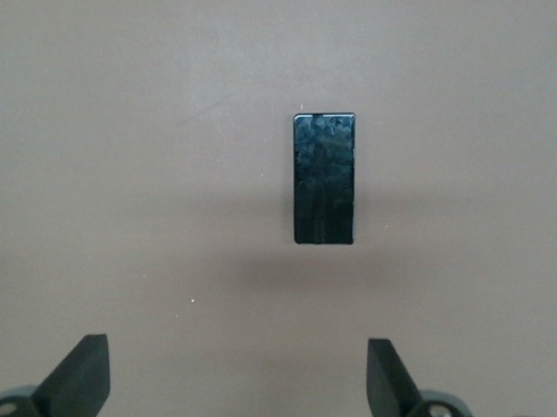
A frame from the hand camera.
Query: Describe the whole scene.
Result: A dark, glossy rectangular object that looks like a phone lies on a plain greyish-beige surface, with its long side running up and down the image. Two dark gripper fingers show at the bottom left and bottom right, and a few small pale specks are scattered on the surface.
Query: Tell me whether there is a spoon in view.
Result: No, there is no spoon in view.
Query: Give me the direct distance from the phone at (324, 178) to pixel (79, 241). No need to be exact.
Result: The distance from the phone at (324, 178) to pixel (79, 241) is 318 mm.
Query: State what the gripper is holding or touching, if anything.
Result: The gripper isn't holding or touching anything.
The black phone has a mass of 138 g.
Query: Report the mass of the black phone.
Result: The black phone has a mass of 138 g.
